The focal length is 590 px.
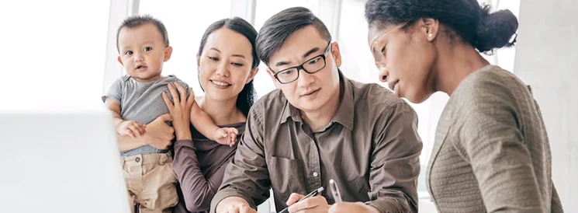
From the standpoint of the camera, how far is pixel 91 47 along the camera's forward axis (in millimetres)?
2469

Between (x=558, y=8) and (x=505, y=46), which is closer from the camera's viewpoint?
(x=505, y=46)

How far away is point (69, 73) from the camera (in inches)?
96.3

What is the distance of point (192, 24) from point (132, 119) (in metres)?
0.95

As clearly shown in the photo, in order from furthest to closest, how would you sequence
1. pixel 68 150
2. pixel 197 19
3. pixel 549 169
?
pixel 197 19, pixel 549 169, pixel 68 150

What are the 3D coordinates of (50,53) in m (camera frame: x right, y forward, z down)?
(-0.96, 2.39, -0.21)

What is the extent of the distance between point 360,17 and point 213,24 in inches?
65.1

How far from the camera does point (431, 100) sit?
12.3 ft

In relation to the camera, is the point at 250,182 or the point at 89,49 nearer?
the point at 250,182

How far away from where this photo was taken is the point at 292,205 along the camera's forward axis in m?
1.41

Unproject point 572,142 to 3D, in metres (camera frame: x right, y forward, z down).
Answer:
(1.06, 2.21, 0.14)

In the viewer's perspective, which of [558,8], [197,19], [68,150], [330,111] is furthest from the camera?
[197,19]

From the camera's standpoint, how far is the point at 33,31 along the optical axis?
7.63ft

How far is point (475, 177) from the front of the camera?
3.18 feet

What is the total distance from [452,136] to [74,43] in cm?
191

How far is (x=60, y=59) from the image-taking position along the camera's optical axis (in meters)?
2.42

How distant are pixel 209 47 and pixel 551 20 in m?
1.30

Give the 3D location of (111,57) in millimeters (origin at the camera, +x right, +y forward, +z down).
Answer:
(-743, 2469, -203)

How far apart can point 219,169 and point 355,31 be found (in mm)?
1759

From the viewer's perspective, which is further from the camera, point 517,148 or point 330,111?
point 330,111

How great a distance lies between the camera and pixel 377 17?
1172mm

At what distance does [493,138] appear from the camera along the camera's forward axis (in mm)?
843

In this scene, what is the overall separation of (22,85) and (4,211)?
5.44 ft
